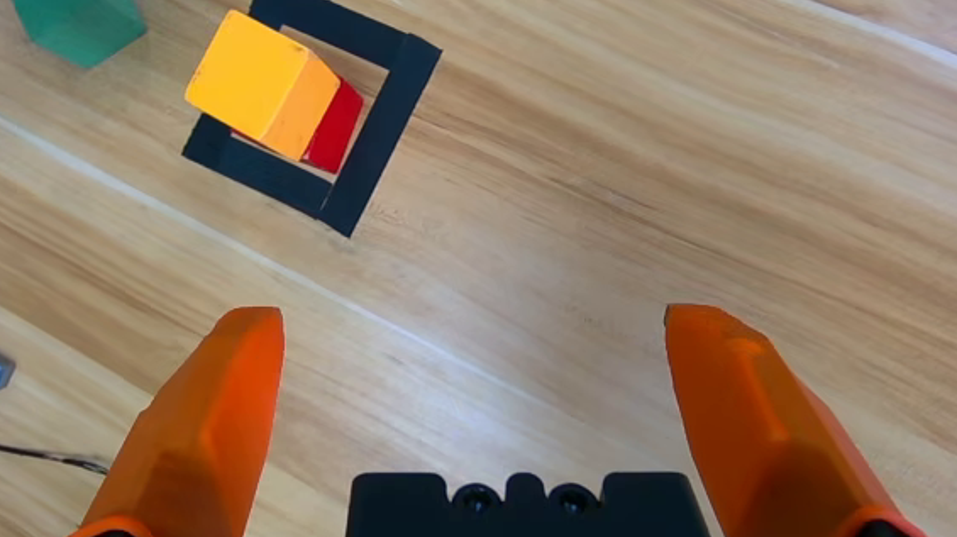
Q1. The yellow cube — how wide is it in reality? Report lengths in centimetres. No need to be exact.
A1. 5

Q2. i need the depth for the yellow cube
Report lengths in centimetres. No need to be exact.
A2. 25

